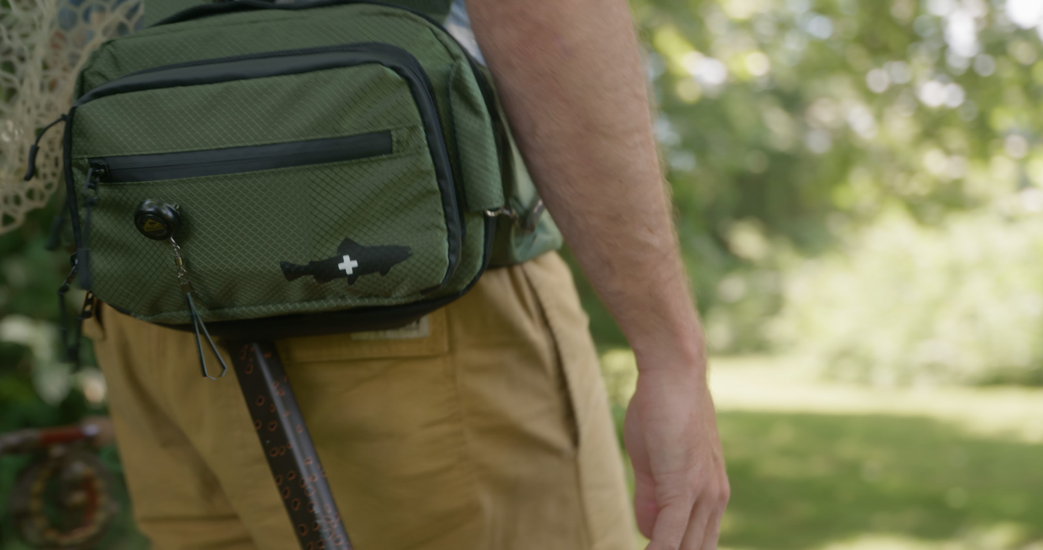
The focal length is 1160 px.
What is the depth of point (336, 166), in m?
0.792
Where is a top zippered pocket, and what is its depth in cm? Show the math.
Position in the image: (266, 165)
Edges: (72, 171), (454, 184)
Size in pixels = √((454 - 72)² + (184 - 171)²) = 382 px
Actual size ≈ 26.3 cm
Distance from the camera = focal length × actual size / size in pixels = 1160 × 26.3 / 382 = 79.9 cm
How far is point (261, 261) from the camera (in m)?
0.800
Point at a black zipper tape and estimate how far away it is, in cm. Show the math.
Position in the image: (244, 158)
Edges: (109, 171), (390, 144)
Size in pixels = √((390 - 109)² + (171 - 144)²) = 282 px
Actual size ≈ 19.4 cm
Distance from the camera = focal length × actual size / size in pixels = 1160 × 19.4 / 282 = 79.8 cm
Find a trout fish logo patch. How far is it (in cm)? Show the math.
Position in the image: (349, 263)
Edges: (283, 273), (412, 252)
Size in pixels = √((412 - 283)² + (273 - 252)²) = 131 px
Actual size ≈ 9.0 cm
Distance from the camera = focal length × actual size / size in pixels = 1160 × 9.0 / 131 = 79.7 cm
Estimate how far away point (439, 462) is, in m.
0.880
